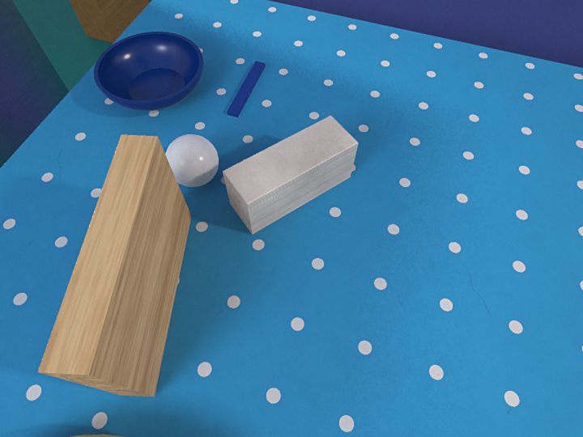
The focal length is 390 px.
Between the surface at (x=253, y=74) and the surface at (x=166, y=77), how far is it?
89 millimetres.
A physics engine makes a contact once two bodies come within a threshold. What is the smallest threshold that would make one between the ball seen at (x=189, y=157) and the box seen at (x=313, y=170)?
20 millimetres.
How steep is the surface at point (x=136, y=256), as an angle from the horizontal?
90°.
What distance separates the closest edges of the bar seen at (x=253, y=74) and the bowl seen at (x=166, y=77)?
35 millimetres.
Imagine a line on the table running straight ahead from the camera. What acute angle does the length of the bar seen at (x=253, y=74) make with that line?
17°.
